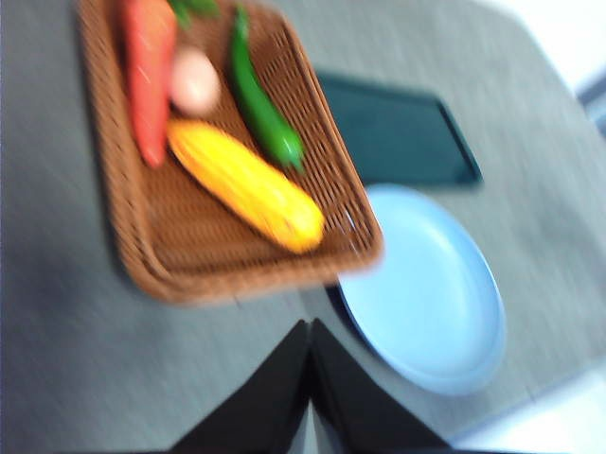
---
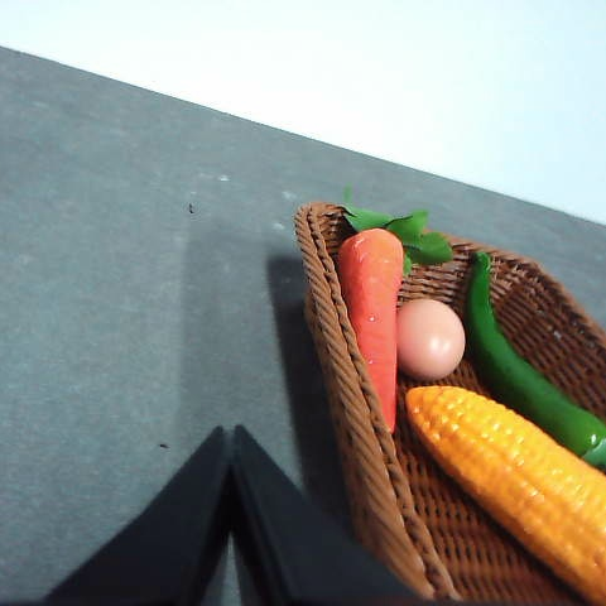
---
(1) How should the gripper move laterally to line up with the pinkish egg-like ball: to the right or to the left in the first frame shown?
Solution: left
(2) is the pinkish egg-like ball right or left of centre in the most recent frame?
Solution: right
